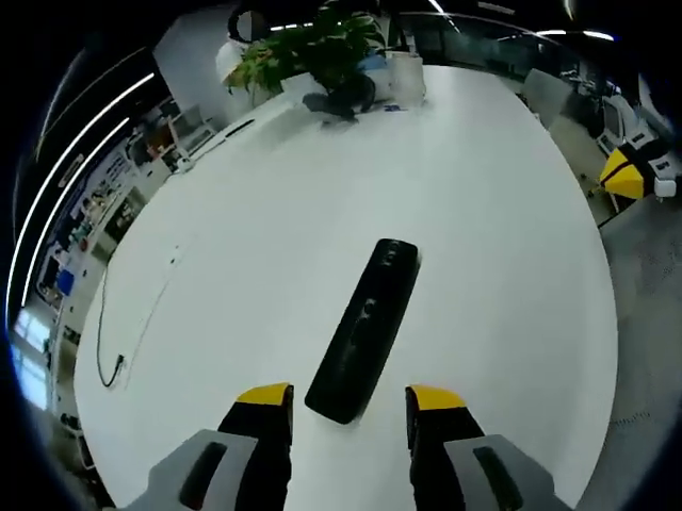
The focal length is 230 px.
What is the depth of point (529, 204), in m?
0.201
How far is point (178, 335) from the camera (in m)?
0.211
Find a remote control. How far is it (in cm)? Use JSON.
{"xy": [362, 330], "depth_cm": 16.1}
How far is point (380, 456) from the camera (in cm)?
12.1
